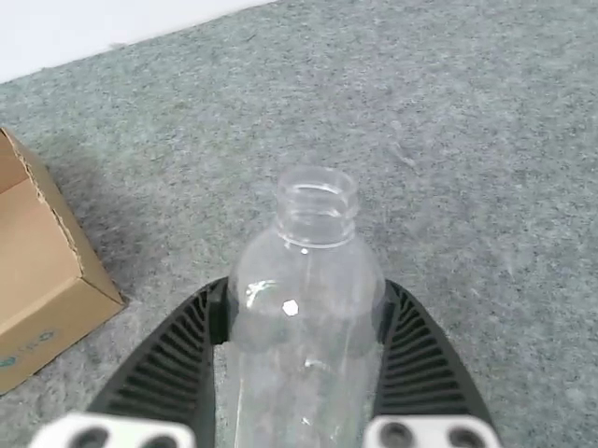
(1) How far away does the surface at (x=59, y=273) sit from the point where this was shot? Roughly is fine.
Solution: approximately 28 centimetres
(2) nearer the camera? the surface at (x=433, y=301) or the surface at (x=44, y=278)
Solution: the surface at (x=433, y=301)
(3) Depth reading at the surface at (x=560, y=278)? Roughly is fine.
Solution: approximately 23 centimetres
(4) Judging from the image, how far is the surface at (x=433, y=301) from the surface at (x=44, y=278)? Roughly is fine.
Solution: approximately 25 centimetres
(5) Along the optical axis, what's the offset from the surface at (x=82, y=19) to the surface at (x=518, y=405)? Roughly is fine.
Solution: approximately -16 centimetres
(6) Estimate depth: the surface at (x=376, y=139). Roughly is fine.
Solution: approximately 29 centimetres
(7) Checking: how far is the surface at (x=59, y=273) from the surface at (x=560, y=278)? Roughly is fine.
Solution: approximately 30 centimetres
